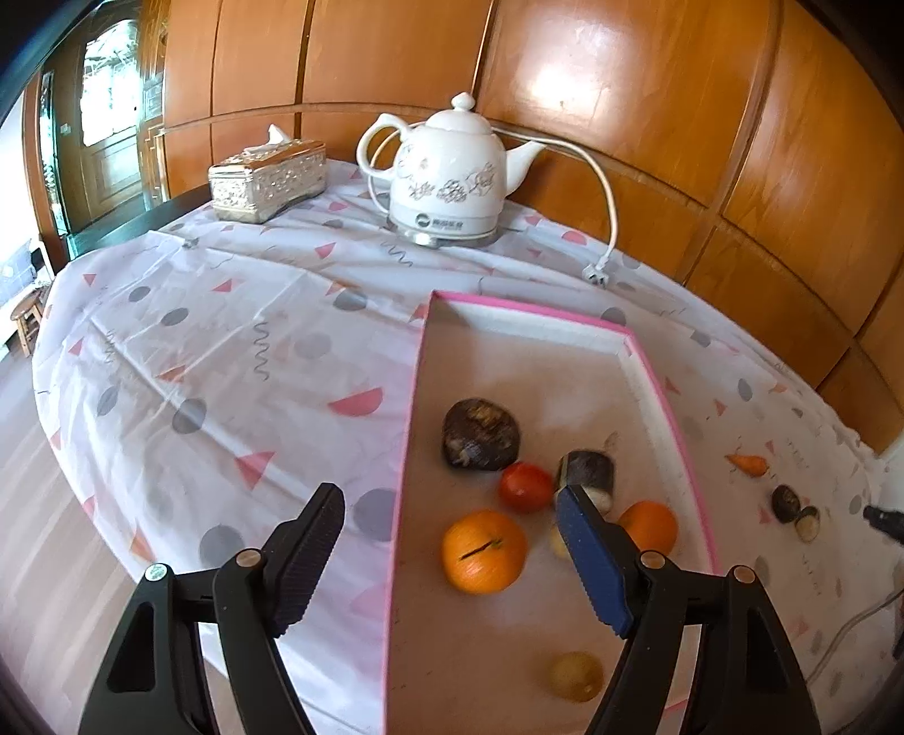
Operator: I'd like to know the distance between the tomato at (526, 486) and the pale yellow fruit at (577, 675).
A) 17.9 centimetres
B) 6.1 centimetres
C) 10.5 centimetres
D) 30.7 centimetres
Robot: C
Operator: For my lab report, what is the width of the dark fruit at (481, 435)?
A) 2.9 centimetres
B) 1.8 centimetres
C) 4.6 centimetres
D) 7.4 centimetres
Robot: C
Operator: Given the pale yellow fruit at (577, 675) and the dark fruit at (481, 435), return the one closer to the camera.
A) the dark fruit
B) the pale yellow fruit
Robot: B
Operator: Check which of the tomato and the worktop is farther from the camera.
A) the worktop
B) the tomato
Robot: A
